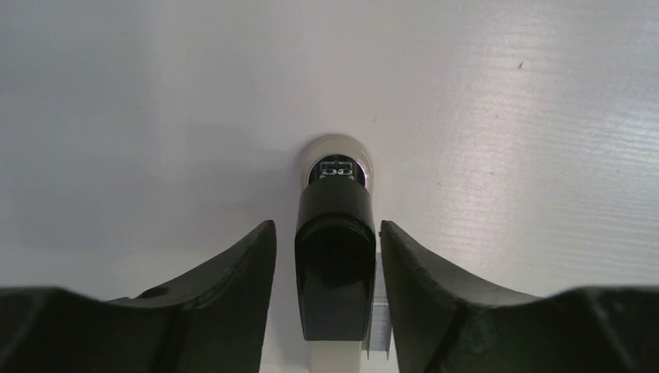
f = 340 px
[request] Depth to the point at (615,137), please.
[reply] 16.4 centimetres
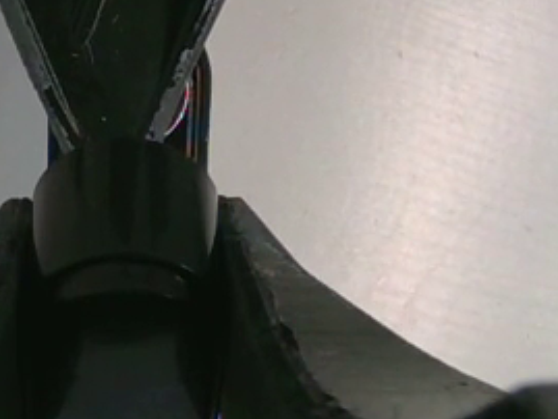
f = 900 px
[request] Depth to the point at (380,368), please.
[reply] 8.2 centimetres
